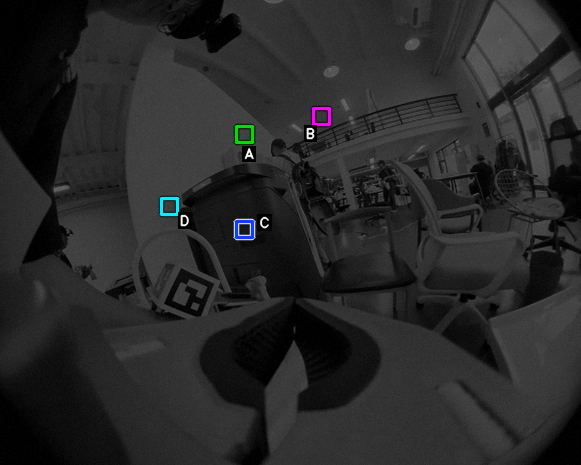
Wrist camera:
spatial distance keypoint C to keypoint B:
246.4 inches.
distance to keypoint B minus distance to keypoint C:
161.7 inches.
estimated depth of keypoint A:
93.1 inches.
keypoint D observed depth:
25.6 inches.
